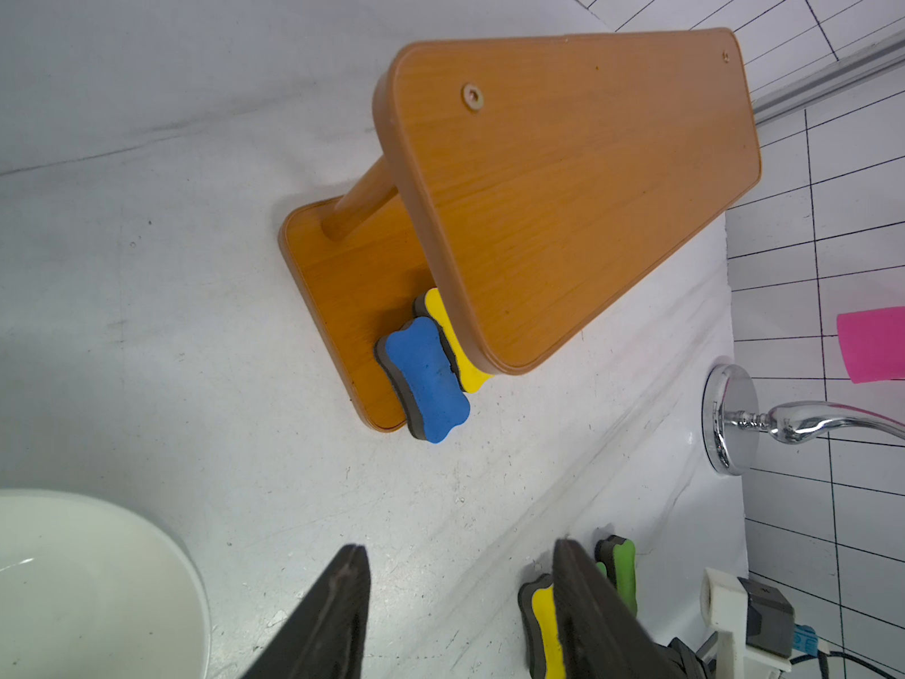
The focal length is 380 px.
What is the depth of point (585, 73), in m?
0.153
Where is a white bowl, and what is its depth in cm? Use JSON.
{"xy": [37, 583], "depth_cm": 15.5}
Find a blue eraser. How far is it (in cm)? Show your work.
Position in the image: (410, 355)
Opposite edges: (401, 329), (448, 432)
Apparent size = √((448 − 401)² + (432 − 329)²) = 113 px
Physical size ≈ 6.8 cm
Distance from the camera = focal length × physical size / apparent size = 380 × 6.8 / 113 = 22.9 cm
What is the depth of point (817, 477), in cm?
57.6
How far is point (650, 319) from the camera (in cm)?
45.6
